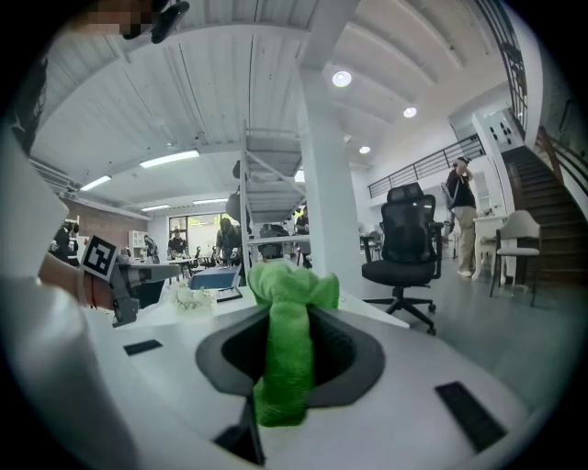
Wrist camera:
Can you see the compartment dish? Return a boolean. false
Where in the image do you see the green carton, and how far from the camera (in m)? no green carton in this image
